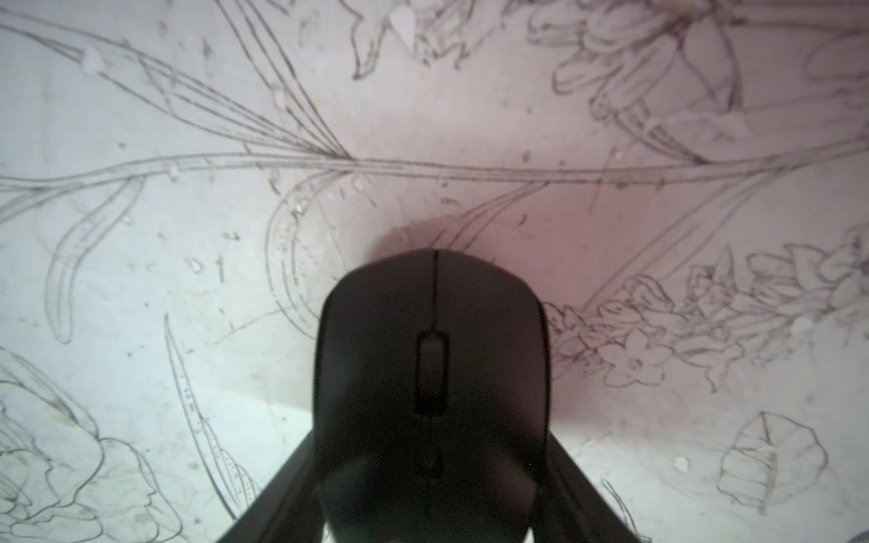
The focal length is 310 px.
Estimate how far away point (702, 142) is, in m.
0.07
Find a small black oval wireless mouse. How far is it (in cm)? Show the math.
Location: (393, 483)
Endpoints: (314, 396), (549, 396)
Apparent span = 549 - 314 = 235 px
Physical span ≈ 5.3 cm
Depth = focal length * physical span / apparent span = 310 * 5.3 / 235 = 7.0 cm
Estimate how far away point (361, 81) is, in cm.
6.6
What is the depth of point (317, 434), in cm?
6.9
